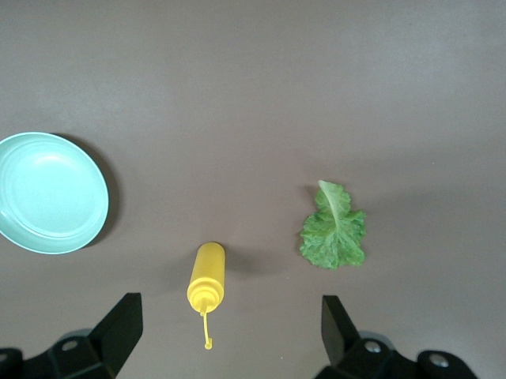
**is a 4.8 cm opening between the fingers wide enough for the leaf? Write 1 for yes and 0 for no.**
0

**Left or right: which way does the leaf travel to reach the mint green plate at (53, 189) in this shot?**
left

**The yellow squeeze bottle is where the mint green plate at (53, 189) has to end up. Which way does it move, left or right?**
right

**Given the mint green plate at (53, 189), is the yellow squeeze bottle down or up from it in the picture?**
down

